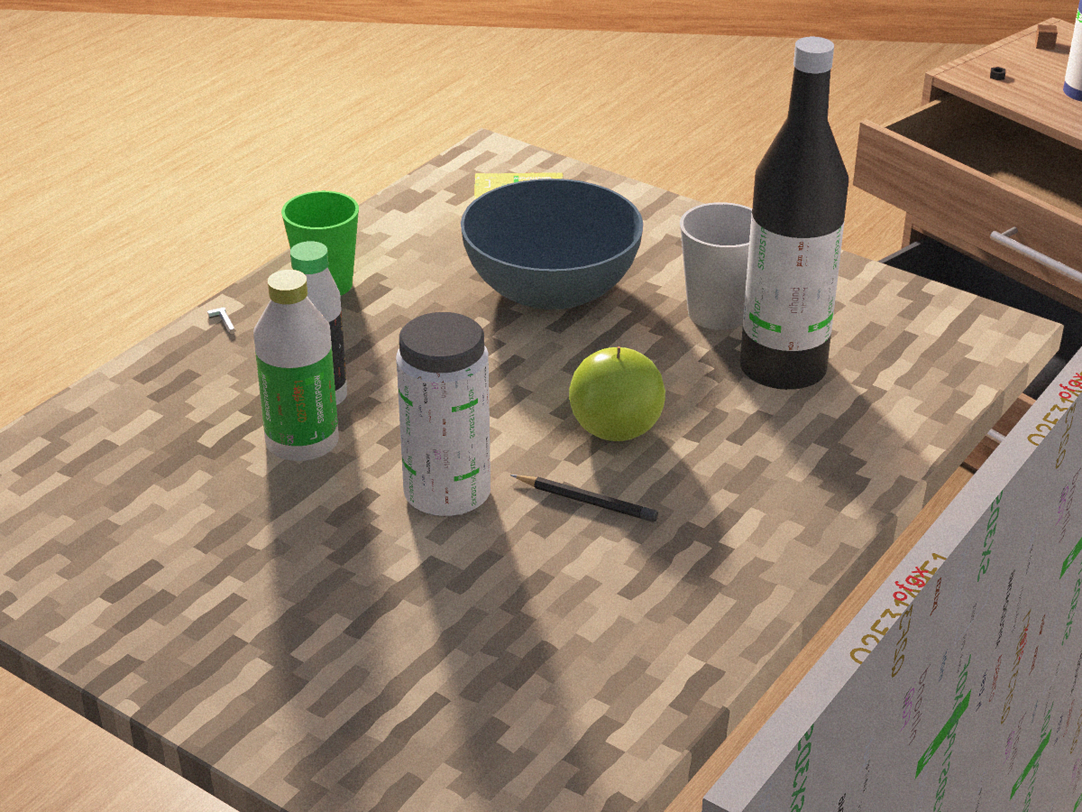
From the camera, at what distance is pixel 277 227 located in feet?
10.48

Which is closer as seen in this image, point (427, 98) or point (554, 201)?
point (554, 201)

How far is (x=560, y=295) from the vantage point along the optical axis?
159.9cm

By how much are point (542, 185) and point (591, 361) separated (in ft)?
0.98

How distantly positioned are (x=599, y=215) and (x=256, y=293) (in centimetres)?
32.8

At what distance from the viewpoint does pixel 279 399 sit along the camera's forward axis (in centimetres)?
143.5

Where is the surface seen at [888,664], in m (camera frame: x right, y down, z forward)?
(0.194, 0.144, 1.009)

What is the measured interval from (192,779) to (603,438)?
441 mm

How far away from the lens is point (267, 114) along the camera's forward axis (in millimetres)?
3550

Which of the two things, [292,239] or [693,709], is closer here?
[693,709]

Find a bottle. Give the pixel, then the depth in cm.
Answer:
[796,235], 146.2 cm

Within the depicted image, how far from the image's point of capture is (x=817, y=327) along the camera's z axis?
1520 mm

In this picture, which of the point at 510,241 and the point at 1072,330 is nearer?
the point at 510,241

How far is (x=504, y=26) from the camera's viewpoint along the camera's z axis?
12.726 ft

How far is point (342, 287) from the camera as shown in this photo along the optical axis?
1665 millimetres

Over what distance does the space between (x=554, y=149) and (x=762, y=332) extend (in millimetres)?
1960

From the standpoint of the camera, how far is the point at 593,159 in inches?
133.97

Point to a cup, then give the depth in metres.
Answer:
[715, 263], 1.576 metres

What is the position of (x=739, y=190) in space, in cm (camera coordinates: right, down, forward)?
(36.3, -39.2, 330.6)
